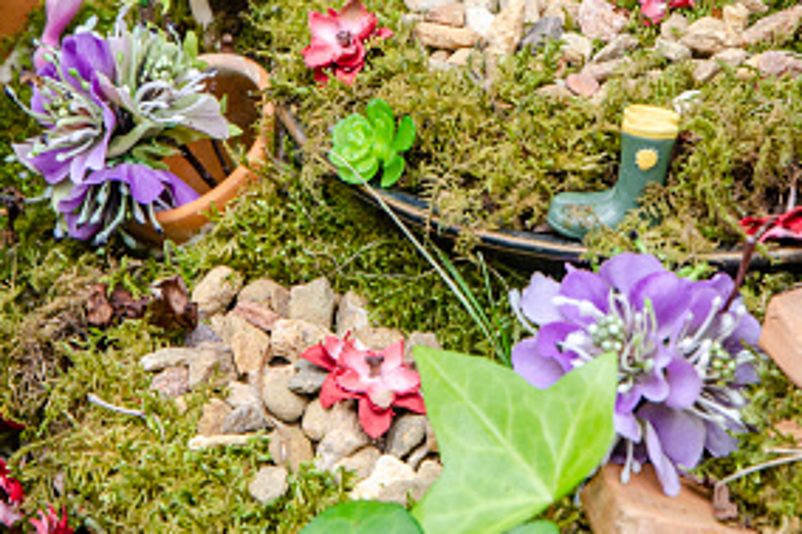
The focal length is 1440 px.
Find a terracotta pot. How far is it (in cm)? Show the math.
Pixel: (252, 139)
Edge pixels: (182, 241), (258, 66)
Apparent span = √((258 − 182)² + (241 − 66)²) = 191 px
True span ≈ 6.3 cm
Distance from the camera = focal length × true span / apparent span = 1440 × 6.3 / 191 = 47.5 cm
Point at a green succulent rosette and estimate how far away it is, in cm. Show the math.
Pixel: (371, 145)
Edge pixels: (337, 170), (408, 117)
Apparent span = √((408 − 337)² + (170 − 117)²) = 89 px
True span ≈ 2.5 cm
Distance from the camera = focal length × true span / apparent span = 1440 × 2.5 / 89 = 40.4 cm
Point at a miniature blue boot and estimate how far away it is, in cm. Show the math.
Pixel: (631, 173)
Edge pixels: (566, 235), (676, 114)
Apparent span = √((676 − 566)² + (235 − 114)²) = 164 px
True span ≈ 4.2 cm
Distance from the camera = focal length × true span / apparent span = 1440 × 4.2 / 164 = 36.9 cm
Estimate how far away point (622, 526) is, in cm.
31.9
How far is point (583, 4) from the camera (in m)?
0.44
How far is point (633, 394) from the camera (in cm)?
33.4
